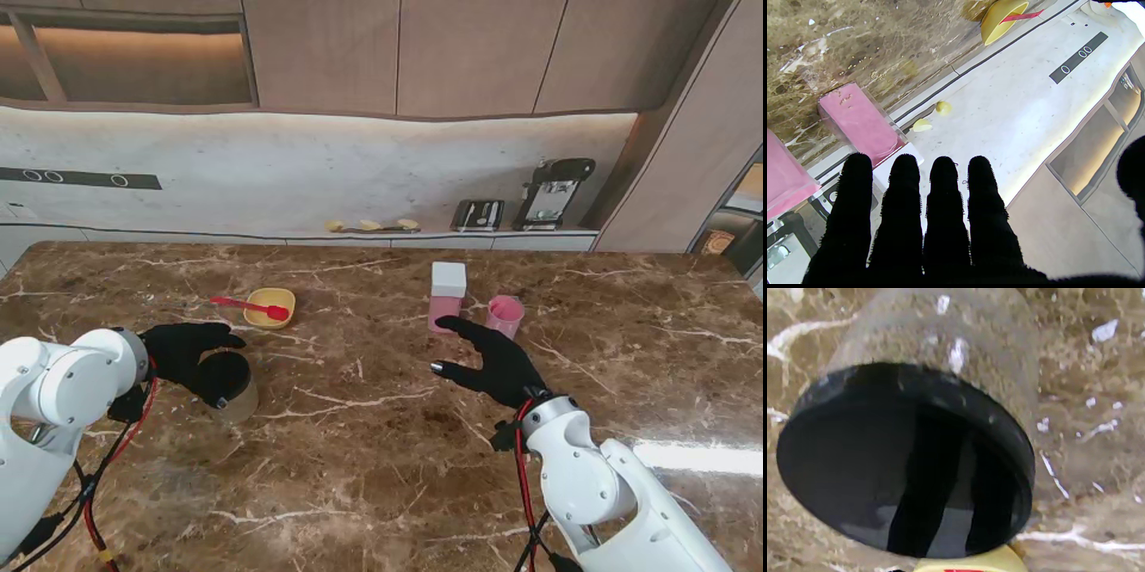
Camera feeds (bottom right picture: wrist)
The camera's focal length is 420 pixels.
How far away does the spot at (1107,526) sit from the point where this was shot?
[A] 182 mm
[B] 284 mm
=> B
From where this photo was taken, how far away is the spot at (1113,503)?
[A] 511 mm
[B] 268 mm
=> B
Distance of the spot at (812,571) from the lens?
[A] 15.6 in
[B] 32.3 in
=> A
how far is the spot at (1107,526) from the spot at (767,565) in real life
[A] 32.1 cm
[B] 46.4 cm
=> A
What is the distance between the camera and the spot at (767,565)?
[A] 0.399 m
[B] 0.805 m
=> A
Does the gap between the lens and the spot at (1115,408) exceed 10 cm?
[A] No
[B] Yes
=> B
